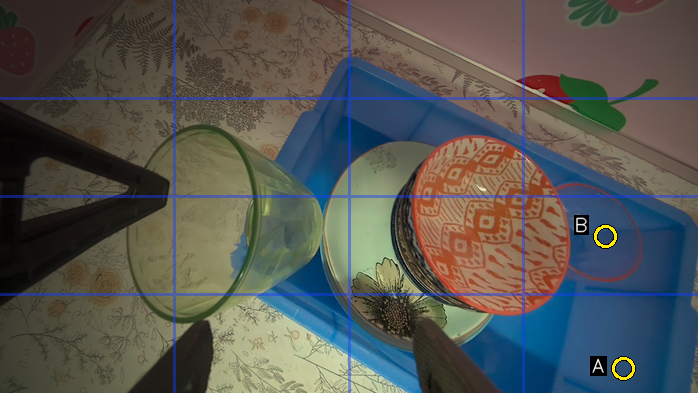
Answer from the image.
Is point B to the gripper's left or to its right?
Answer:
right
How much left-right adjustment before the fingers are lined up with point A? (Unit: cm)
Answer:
27.8 centimetres right
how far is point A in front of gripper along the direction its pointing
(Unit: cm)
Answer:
~9.0 centimetres
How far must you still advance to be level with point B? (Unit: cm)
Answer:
~19.5 centimetres
